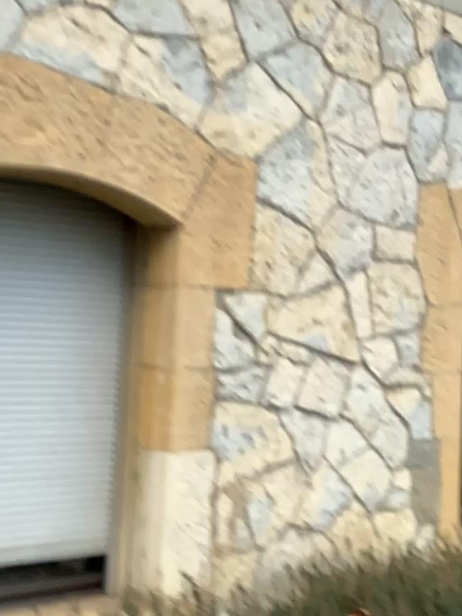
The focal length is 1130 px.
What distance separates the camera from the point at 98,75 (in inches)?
178

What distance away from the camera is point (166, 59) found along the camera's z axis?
4.75 meters

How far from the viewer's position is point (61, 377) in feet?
16.1

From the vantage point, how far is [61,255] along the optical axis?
16.0 ft

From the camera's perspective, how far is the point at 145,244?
4.95 metres

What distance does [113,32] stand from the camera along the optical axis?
4.56 m

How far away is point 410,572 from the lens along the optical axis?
4.13m

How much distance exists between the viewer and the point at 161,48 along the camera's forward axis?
4.73m

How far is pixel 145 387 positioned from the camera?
493 cm
